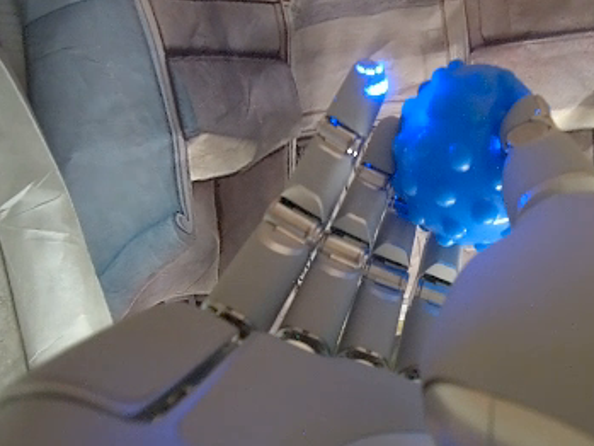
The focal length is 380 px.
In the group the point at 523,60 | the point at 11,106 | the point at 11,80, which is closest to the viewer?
the point at 523,60

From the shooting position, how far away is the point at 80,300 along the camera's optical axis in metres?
0.550

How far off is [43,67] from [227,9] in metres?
0.202

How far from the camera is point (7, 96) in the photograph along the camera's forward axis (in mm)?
494

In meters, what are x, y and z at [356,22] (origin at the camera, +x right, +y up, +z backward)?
(0.070, 0.201, -0.439)

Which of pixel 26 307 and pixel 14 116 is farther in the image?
pixel 26 307

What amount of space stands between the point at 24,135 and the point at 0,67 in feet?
0.240

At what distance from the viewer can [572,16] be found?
1.320 ft

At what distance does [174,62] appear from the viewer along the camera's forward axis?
0.545 m

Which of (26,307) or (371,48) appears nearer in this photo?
(371,48)

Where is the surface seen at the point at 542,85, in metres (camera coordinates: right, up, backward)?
(0.305, 0.162, -0.436)

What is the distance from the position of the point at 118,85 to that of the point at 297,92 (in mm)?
204

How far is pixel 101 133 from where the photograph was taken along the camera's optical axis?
0.528m

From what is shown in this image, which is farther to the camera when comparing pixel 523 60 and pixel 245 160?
pixel 245 160

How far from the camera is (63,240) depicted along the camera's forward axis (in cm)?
53.1

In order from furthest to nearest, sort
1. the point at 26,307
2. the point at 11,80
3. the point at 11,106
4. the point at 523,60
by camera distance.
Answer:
the point at 26,307 > the point at 11,106 > the point at 11,80 > the point at 523,60

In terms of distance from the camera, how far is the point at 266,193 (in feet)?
1.837

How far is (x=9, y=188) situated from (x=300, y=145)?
1.080 ft

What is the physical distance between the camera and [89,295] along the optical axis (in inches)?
21.53

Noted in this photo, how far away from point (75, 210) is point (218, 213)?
0.162m

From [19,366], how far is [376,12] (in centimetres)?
59.4

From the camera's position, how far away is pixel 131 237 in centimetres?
57.7

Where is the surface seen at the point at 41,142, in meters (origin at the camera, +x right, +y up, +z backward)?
(-0.250, 0.072, -0.484)
